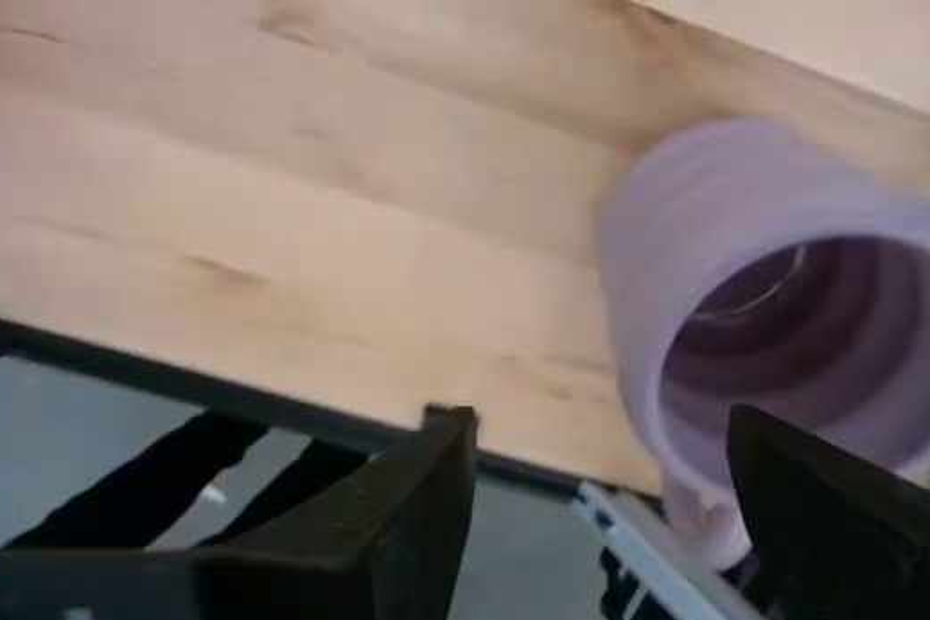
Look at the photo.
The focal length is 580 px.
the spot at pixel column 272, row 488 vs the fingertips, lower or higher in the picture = lower
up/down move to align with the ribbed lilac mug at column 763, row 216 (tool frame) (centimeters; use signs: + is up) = +3.4
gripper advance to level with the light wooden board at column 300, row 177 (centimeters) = 12.3
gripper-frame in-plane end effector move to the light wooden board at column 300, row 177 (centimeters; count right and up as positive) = [-10.3, +3.2]
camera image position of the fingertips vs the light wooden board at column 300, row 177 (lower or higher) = lower
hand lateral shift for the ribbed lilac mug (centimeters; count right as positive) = +3.4
